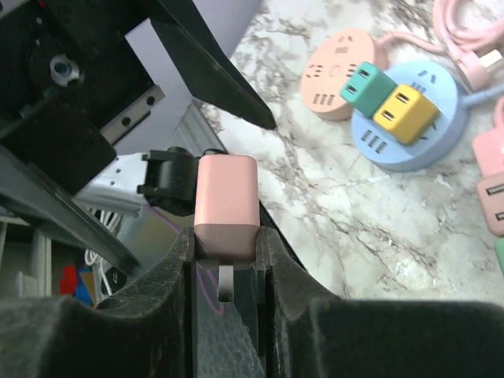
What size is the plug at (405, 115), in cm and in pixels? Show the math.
Real size ≈ 3.9 cm
Edge pixels: (391, 133), (422, 95)
Size in the image = √((422 − 391)² + (133 − 95)²) = 49 px
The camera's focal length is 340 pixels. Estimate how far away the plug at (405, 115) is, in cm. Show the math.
Distance = focal length × real size ÷ size in the image = 340 × 3.9 ÷ 49 = 27.1 cm
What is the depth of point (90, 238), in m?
0.137
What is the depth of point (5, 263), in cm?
226.8
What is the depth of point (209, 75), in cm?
17.0
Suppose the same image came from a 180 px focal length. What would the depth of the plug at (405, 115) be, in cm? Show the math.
Distance = focal length × real size ÷ size in the image = 180 × 3.9 ÷ 49 = 14.3 cm
